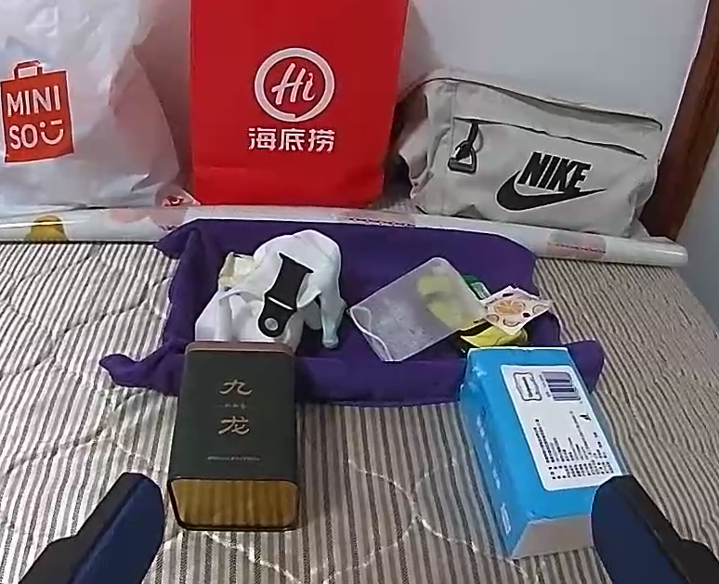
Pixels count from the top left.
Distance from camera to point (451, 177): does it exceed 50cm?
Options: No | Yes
Yes
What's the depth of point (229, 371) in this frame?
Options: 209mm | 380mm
380mm
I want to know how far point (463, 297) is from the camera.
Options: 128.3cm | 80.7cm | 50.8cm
50.8cm
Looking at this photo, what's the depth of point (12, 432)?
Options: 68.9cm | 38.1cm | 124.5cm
38.1cm
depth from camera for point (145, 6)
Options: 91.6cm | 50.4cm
50.4cm
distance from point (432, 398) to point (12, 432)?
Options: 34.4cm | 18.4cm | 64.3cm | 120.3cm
34.4cm
